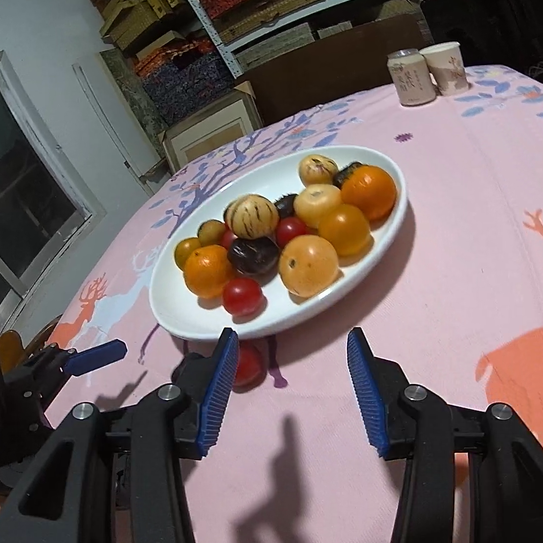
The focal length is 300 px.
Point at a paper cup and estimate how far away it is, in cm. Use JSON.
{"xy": [445, 61], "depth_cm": 35.6}
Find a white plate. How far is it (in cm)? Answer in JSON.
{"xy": [176, 309], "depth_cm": 25.4}
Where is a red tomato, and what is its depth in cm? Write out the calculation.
Position in the image: (290, 227)
Edge pixels: (276, 237), (302, 221)
Size in pixels = sqrt((302 - 276)^2 + (237 - 221)^2) = 31 px
Actual size: about 2.5 cm
Distance = focal length * actual size / size in pixels = 300 * 2.5 / 31 = 24.2 cm
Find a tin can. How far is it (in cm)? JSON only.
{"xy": [407, 66], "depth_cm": 37.4}
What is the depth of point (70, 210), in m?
1.239
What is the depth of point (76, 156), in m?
1.161
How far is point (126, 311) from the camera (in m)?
0.336
